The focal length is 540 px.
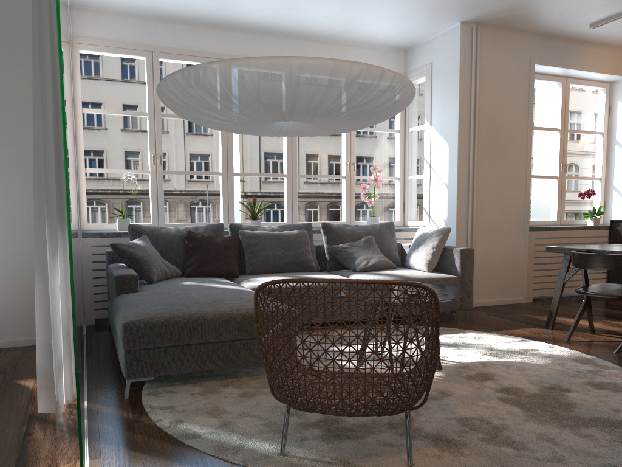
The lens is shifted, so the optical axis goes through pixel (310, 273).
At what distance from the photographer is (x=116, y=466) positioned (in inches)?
79.6

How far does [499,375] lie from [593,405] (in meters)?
0.58

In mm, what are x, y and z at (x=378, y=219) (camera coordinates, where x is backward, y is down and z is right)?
(-5858, -596, 732)

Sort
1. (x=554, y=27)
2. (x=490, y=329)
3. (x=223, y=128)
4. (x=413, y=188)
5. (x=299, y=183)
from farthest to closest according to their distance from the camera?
(x=299, y=183) > (x=413, y=188) > (x=554, y=27) > (x=490, y=329) > (x=223, y=128)

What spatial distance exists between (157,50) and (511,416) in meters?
4.41

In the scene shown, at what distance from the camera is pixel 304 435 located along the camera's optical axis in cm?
227

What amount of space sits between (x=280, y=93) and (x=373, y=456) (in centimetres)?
167

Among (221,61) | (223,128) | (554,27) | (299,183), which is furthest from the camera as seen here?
(299,183)

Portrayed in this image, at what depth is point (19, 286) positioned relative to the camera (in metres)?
3.91

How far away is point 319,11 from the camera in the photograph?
16.0ft

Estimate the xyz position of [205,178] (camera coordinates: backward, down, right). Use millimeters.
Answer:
(-57641, -10234, -11309)

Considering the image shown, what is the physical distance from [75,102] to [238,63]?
2.52m

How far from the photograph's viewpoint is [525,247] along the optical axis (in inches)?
225

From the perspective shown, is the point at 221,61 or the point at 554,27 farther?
the point at 554,27

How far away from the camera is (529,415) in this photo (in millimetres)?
2495

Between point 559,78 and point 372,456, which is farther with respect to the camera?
point 559,78

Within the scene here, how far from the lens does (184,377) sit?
3120mm

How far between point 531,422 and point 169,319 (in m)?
1.83

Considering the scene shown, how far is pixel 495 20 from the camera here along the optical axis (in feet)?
16.8

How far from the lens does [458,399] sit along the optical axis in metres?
2.70

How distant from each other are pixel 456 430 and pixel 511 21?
440cm

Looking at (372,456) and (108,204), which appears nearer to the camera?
(372,456)

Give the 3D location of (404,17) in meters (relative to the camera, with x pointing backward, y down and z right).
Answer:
(-5.04, -2.40, 0.87)
